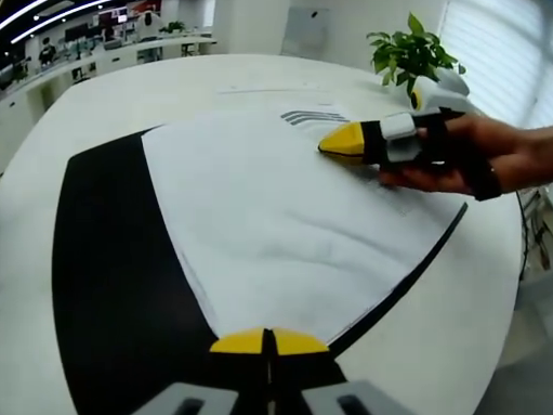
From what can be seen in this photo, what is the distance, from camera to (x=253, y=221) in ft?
0.568

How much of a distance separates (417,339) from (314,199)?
0.476 feet

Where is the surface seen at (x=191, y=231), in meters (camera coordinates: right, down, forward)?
(-0.063, 0.017, 0.159)

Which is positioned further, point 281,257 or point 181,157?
point 181,157

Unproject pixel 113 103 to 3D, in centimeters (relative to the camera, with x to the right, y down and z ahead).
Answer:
(-32.8, -22.1, 34.3)

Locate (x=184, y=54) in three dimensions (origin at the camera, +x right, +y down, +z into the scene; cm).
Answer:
(-200.1, -349.4, 400.3)

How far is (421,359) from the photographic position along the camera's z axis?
112 mm

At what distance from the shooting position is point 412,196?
0.754 feet

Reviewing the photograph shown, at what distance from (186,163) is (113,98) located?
36.9cm

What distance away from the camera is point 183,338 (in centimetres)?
10.7

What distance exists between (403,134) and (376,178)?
7.3 cm

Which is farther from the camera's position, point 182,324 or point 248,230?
point 248,230

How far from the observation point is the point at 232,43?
214.3 cm

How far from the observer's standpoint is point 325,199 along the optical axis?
201mm

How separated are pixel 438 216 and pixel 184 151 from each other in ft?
0.971

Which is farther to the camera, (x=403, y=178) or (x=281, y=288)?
(x=403, y=178)

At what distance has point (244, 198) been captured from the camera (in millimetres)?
190

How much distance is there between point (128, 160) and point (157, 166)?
4.4 centimetres

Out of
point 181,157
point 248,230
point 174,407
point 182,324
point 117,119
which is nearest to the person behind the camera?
point 174,407

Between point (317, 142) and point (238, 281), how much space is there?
203 millimetres

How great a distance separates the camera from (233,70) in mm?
560

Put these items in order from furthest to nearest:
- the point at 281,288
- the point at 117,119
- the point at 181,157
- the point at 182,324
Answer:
the point at 117,119, the point at 181,157, the point at 281,288, the point at 182,324

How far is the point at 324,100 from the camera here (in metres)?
0.451
